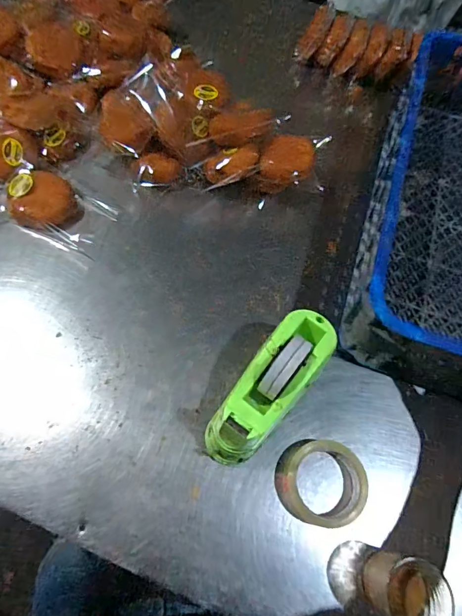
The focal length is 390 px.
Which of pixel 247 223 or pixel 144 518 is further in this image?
pixel 247 223

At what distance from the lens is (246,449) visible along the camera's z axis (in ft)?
1.500

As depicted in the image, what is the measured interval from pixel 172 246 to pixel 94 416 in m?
0.288

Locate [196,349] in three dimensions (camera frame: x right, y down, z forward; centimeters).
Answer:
(-5.0, 5.9, 56.5)

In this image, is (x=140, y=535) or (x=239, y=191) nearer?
(x=140, y=535)

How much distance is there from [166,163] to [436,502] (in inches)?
24.88

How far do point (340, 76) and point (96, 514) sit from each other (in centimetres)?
90.4

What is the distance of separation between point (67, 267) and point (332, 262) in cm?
41.9

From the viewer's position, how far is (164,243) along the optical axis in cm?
65.1

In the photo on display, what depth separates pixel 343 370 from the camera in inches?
22.15

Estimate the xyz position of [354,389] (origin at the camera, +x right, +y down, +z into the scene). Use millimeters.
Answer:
(174, 115, 555)

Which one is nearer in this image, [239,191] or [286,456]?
[286,456]

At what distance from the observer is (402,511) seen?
0.492 meters

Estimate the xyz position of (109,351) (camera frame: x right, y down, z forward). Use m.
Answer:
(-0.171, 0.062, 0.556)

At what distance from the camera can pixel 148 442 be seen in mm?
510

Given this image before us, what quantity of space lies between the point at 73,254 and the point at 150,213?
0.144m

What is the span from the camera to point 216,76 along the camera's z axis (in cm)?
72.3

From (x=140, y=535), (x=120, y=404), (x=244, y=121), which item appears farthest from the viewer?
(x=244, y=121)

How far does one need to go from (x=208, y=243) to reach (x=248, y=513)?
406 mm

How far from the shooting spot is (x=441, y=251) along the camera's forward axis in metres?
0.665

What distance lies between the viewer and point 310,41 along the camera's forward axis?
32.38 inches

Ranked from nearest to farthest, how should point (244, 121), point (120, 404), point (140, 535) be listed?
point (140, 535)
point (120, 404)
point (244, 121)

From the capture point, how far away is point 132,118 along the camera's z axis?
64.3 cm
